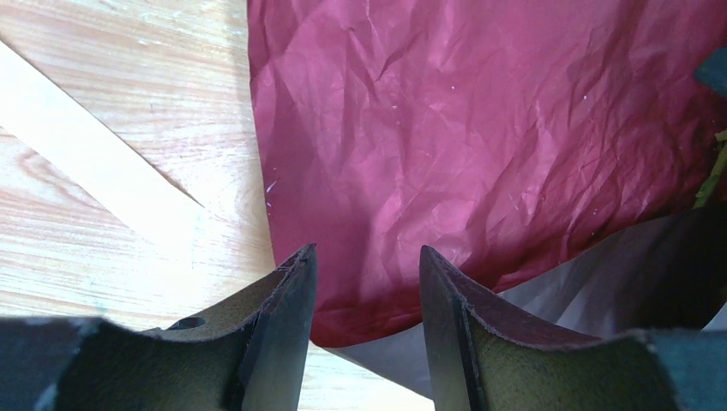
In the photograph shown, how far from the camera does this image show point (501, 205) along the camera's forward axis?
20.5 cm

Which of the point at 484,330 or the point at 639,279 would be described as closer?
the point at 484,330

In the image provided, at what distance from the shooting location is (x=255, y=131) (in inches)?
6.69

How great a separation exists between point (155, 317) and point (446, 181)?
0.155m

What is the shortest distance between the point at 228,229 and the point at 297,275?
0.261ft

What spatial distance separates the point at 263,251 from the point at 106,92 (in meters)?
0.094

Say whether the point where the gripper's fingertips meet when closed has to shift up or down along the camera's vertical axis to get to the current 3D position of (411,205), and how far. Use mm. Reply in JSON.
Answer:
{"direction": "up", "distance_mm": 19}

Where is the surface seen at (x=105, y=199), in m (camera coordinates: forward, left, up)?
(0.158, 0.114, 0.004)

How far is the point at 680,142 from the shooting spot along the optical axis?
23.1 cm

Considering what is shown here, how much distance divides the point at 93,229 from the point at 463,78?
0.612 feet

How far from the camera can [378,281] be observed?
0.626 ft

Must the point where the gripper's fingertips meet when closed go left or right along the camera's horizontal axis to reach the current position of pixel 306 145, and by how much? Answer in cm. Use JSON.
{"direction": "left", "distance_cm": 2.8}

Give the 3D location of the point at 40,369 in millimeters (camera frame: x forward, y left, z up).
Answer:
(30, 27, -13)

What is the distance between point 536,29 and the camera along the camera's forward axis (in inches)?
7.61

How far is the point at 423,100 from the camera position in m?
0.187

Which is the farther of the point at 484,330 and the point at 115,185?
the point at 115,185

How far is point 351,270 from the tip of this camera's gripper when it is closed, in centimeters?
4.0

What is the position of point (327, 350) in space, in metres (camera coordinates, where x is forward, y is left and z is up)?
(0.176, 0.021, -0.067)

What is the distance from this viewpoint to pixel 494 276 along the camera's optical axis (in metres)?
0.208

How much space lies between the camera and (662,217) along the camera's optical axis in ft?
0.728

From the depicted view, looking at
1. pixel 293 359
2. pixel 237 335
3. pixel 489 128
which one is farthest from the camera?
pixel 489 128

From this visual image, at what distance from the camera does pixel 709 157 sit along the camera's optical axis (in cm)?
23.5

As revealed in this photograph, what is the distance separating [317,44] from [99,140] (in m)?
0.102

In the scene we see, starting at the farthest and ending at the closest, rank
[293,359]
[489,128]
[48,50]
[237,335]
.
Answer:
[489,128], [48,50], [293,359], [237,335]

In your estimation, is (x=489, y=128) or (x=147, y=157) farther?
(x=489, y=128)

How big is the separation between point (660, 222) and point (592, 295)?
0.062 metres

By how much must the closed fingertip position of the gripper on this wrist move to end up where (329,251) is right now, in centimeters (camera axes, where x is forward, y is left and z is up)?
(3.3, 1.9, -0.3)
